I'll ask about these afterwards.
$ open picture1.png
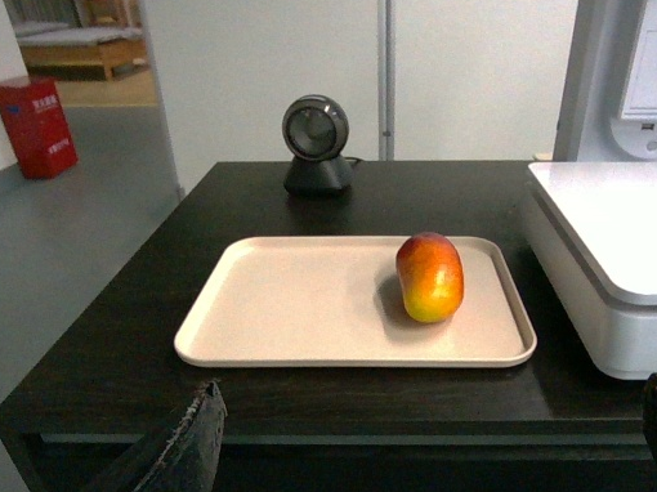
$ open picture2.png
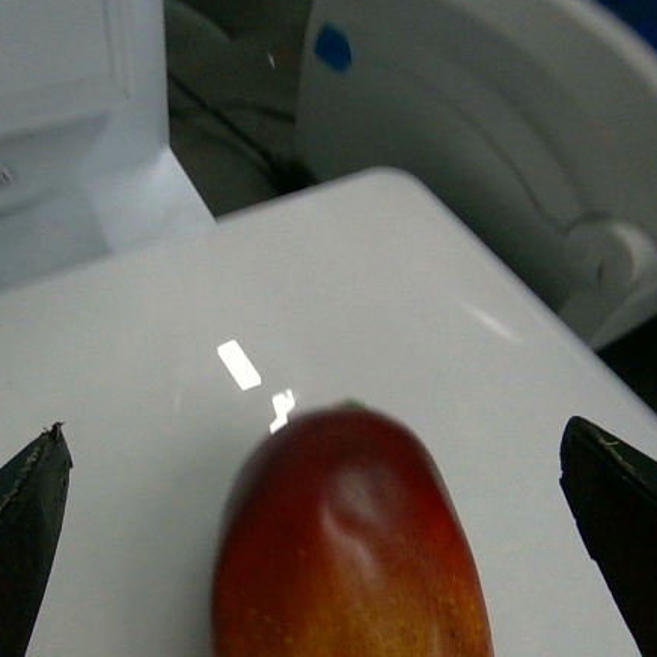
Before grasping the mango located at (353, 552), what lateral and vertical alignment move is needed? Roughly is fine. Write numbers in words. right: one centimetre, then down: four centimetres
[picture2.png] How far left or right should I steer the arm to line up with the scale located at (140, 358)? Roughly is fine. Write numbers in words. left: five centimetres
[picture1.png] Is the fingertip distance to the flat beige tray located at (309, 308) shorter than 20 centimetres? no
